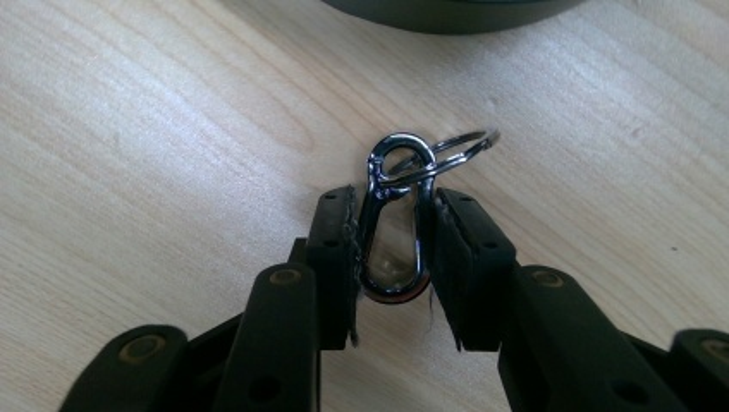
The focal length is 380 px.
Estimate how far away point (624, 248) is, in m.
0.11
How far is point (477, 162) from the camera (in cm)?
10.6
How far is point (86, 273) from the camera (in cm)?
11.2
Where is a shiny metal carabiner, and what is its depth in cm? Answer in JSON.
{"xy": [384, 193], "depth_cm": 8.8}
